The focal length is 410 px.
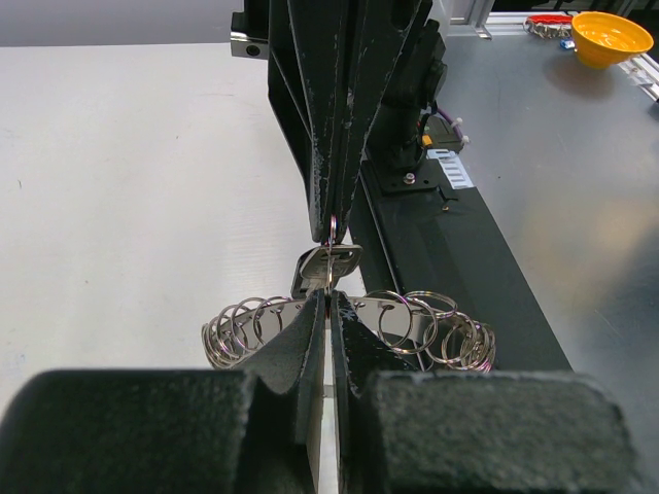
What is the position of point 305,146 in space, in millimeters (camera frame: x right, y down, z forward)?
(-11, -45, 169)

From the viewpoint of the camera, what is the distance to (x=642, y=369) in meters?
0.37

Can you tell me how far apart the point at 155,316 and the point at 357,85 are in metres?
0.30

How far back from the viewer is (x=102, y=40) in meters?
0.63

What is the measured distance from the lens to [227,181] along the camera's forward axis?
1.514ft

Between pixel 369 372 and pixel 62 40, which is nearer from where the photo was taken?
pixel 369 372

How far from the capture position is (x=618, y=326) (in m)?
0.40

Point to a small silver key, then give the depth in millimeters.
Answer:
(327, 266), 161 millimeters

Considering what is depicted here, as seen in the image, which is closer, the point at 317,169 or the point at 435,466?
the point at 435,466

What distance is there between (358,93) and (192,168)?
37.8 cm

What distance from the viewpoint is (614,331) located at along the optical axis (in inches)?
15.48

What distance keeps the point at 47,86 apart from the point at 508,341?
0.64 meters

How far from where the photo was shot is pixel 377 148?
500mm

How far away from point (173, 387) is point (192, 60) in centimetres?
66.5

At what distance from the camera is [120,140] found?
0.48 meters

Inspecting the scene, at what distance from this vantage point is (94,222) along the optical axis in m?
0.41

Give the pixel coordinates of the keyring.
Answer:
[247,324]

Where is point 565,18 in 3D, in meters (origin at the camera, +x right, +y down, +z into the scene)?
(0.439, -0.441, 0.748)

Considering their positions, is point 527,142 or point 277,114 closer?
point 277,114
